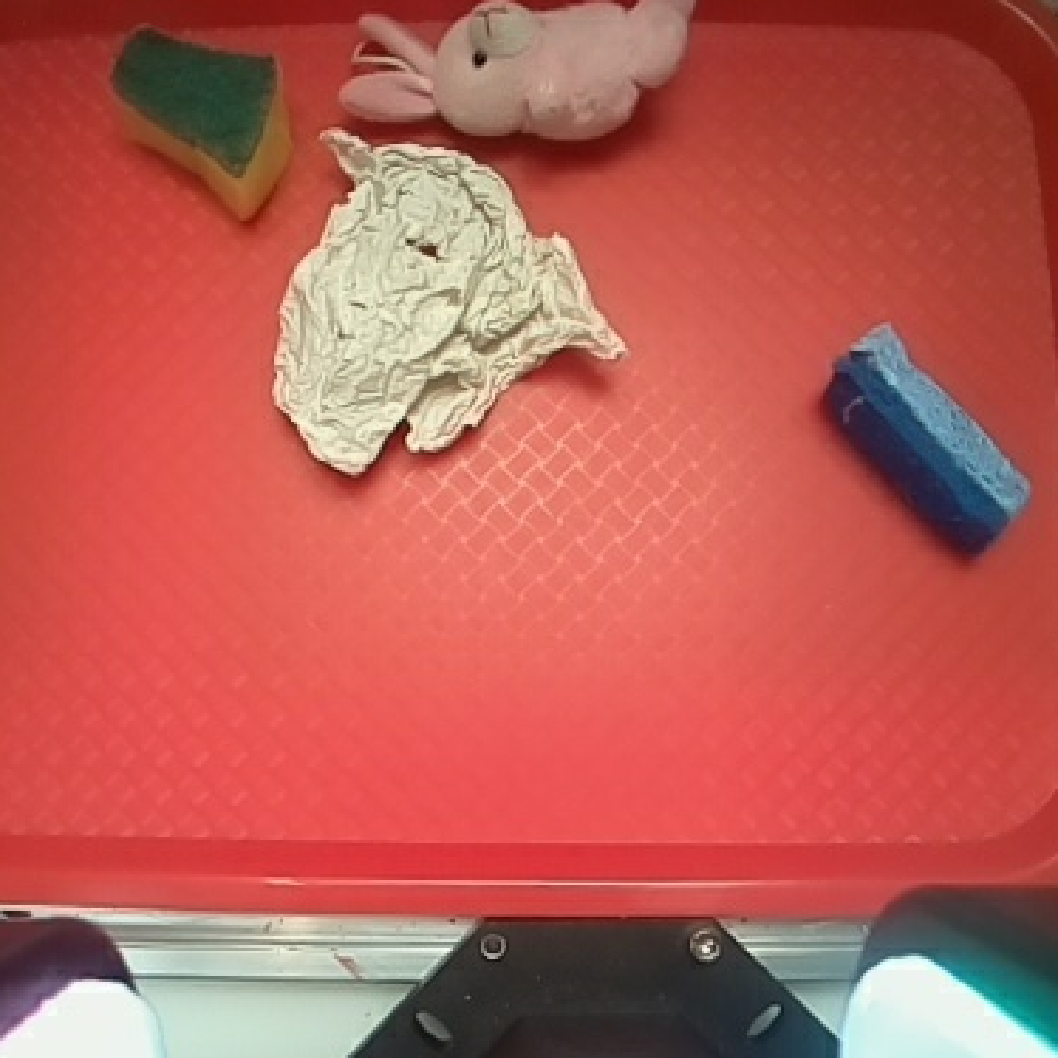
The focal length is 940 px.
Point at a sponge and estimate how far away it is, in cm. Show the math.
Location: (205, 106)
Opposite edges: (127, 41), (288, 162)
Span in the image = √((288 - 127)² + (162 - 41)²) = 201 px
True span ≈ 6.0 cm
Distance from the camera = focal length · true span / span in the image = 940 · 6.0 / 201 = 28.1 cm
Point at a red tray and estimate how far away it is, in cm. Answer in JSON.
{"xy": [632, 652], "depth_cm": 28.1}
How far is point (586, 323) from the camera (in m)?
0.276
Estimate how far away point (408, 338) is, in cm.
27.2
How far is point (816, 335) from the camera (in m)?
0.285
